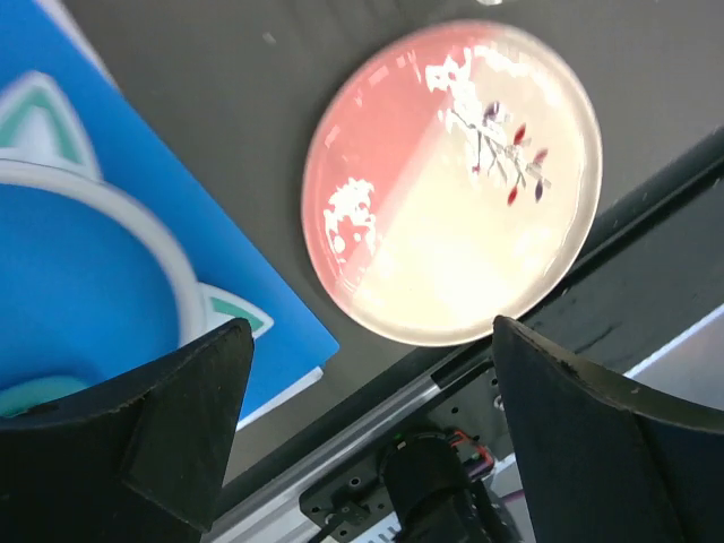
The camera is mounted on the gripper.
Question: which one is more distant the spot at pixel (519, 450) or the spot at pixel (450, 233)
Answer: The spot at pixel (450, 233).

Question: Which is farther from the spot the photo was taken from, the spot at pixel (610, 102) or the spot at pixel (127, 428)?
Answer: the spot at pixel (610, 102)

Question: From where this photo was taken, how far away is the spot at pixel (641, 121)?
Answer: I'd say 12.4 inches.

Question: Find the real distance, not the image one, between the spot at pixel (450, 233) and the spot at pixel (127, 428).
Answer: 9.9 inches

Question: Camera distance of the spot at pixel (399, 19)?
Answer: Around 9.9 inches.

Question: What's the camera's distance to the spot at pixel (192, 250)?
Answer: It's about 10.5 inches away.

